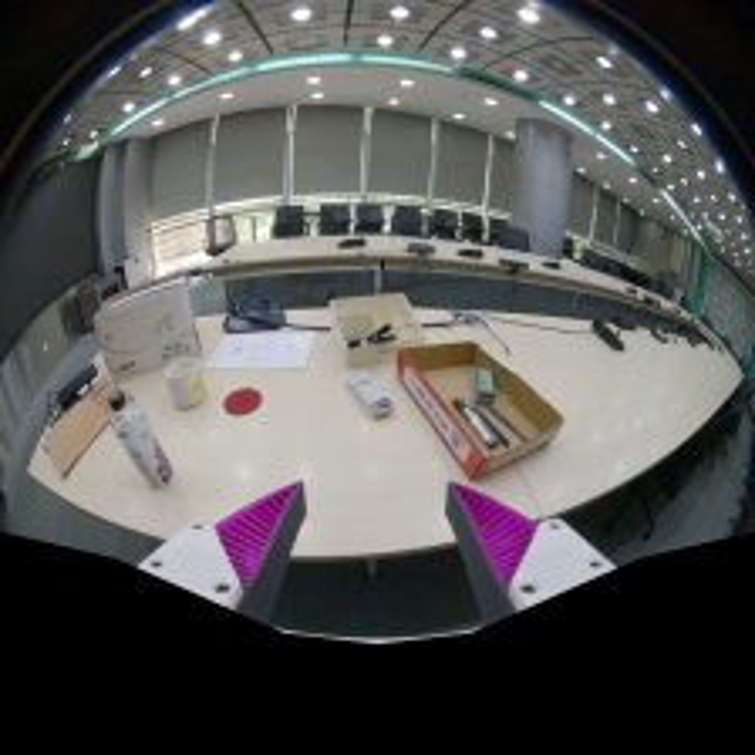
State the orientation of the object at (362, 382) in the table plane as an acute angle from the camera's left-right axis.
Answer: 64 degrees
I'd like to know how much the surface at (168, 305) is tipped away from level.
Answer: 87 degrees
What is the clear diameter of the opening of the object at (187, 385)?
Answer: 7.5 cm
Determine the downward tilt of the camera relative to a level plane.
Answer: 35 degrees
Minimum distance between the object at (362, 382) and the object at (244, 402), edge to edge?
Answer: 20.1 cm
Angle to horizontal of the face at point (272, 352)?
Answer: 1 degree
